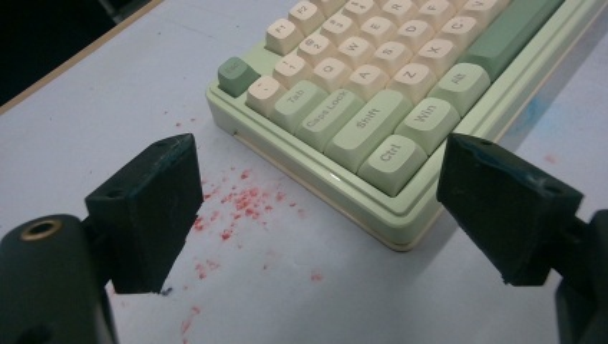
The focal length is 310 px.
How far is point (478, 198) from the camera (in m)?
0.08
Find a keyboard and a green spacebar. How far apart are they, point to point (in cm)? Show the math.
Keyboard: pixel (366, 76), depth ~ 14.5 cm
Green spacebar: pixel (492, 52), depth ~ 13.4 cm
Gap across the image ~ 5.3 cm
Depth gap = 14.5 - 13.4 = 1.1 cm
Straight-line distance = sqrt(gap across the image**2 + depth gap**2) = sqrt(5.3**2 + 1.1**2) = 5.4 cm
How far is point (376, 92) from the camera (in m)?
0.14
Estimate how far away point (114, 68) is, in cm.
31.3
